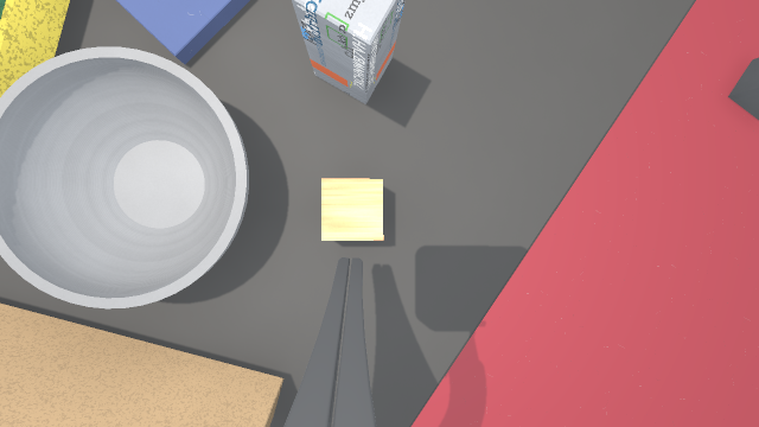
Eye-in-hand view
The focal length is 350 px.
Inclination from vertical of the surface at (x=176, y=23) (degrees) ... 90
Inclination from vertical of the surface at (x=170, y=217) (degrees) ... 90
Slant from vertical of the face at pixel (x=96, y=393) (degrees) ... 17
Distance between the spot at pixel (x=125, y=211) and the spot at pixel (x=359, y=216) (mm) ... 121
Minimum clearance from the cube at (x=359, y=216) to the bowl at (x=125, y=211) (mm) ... 31
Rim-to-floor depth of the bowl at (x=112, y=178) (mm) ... 34
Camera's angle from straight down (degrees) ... 4
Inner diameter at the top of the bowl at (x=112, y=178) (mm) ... 99
